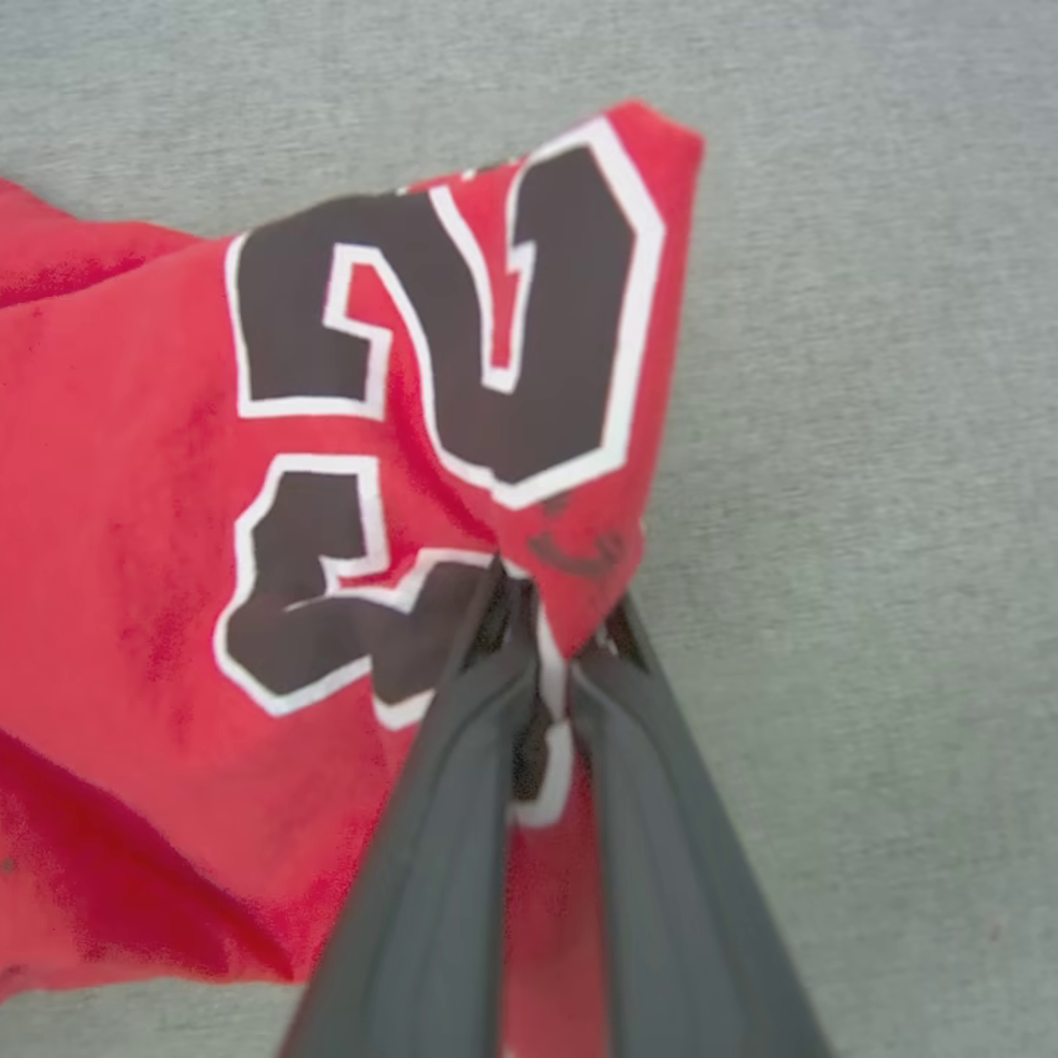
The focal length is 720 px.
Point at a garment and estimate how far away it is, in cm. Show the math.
Pixel: (80, 501)
Endpoints: (142, 225), (198, 978)
Apparent size = sqrt((198 - 142)^2 + (978 - 225)^2) = 755 px
Actual size ≈ 16.4 cm
Depth = focal length * actual size / apparent size = 720 * 16.4 / 755 = 15.6 cm
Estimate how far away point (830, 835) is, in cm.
15.7
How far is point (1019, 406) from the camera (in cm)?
17.2
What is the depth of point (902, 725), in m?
0.160
